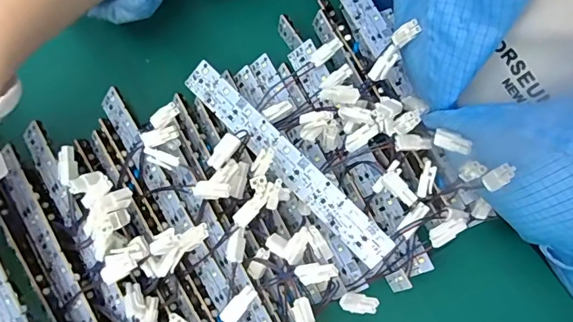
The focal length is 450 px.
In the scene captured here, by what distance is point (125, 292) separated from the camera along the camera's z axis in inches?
11.57

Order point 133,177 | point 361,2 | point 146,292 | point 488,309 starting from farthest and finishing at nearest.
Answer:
1. point 488,309
2. point 361,2
3. point 133,177
4. point 146,292

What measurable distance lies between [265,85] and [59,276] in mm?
204

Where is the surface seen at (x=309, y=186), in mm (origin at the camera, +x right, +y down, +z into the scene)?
(16, 18, 315)

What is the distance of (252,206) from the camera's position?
30.0 centimetres

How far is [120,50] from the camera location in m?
0.372

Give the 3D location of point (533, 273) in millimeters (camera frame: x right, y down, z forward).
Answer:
(245, 112, 450)

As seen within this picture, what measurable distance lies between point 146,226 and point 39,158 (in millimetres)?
89

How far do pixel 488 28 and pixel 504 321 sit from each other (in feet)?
1.062

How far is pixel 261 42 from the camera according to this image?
41.5 centimetres

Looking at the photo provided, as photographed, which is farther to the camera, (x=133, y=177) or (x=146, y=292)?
(x=133, y=177)

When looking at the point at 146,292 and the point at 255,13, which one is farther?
the point at 255,13

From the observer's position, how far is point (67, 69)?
1.161 ft

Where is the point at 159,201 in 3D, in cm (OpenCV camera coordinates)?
(-9.4, 3.0, 33.6)

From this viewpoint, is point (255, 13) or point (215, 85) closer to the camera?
point (215, 85)

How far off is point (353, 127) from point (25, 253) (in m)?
0.243

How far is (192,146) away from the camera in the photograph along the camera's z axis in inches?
13.80

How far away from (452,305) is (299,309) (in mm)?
247

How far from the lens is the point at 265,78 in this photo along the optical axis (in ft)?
1.206

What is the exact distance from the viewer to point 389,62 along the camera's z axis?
30.3 cm

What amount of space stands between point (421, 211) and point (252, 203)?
0.116 m

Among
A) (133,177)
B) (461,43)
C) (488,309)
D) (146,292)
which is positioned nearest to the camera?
(461,43)

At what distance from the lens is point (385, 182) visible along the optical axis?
1.007 feet
